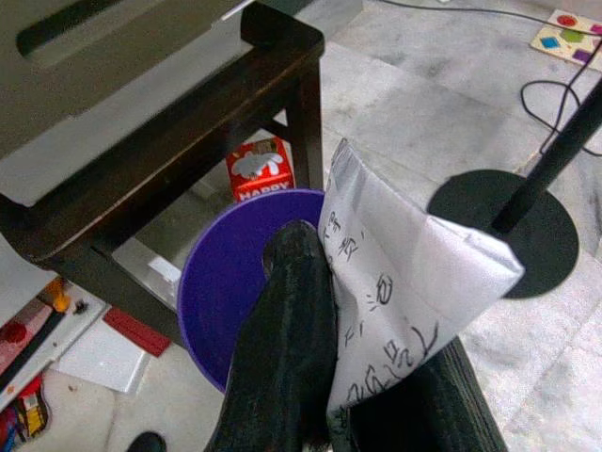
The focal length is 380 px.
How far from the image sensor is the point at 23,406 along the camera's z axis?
2.182 ft

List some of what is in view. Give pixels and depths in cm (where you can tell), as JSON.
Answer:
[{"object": "table", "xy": [180, 152], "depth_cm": 37.4}, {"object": "crinkled paper", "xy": [404, 273]}]

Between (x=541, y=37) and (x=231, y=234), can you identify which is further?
(x=541, y=37)

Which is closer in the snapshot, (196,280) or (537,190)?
(196,280)

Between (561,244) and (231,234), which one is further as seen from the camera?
(561,244)

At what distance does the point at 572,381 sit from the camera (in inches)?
25.25

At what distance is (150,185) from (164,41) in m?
0.139

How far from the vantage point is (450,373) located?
0.062 meters

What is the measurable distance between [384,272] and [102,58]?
0.884ft

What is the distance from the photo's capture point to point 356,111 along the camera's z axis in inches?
37.53

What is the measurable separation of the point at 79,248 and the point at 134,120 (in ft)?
0.452

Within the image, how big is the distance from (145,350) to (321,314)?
71.3cm

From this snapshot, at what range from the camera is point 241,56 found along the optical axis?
43.7 cm

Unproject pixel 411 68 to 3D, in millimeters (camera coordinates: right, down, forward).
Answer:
(297, -417, 1012)

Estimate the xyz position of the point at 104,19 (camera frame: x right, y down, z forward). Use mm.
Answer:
(-128, -133, 244)

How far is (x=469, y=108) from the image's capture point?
36.76 inches

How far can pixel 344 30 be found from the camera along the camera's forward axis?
110.2 cm

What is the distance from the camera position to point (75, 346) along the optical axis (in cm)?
70.9
